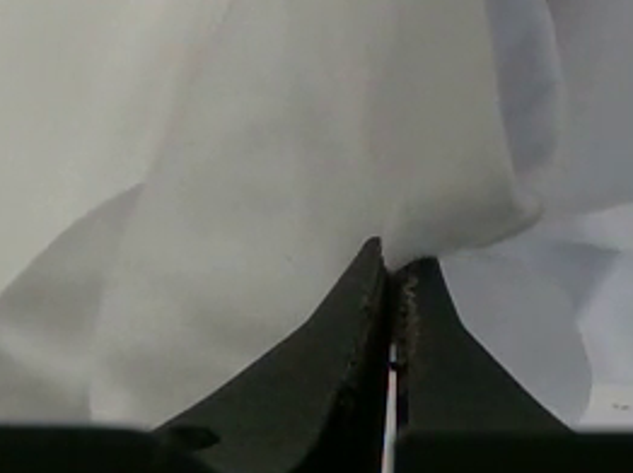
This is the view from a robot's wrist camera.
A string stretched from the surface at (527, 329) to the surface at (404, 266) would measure 18.0cm.
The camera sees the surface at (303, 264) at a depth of 31.3cm.
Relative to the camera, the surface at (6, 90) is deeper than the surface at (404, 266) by 20.8cm.
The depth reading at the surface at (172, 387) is 33.8cm.
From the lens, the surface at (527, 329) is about 30.0cm away.
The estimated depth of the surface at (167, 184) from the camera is 33.1cm.
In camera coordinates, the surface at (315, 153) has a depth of 30.4cm.
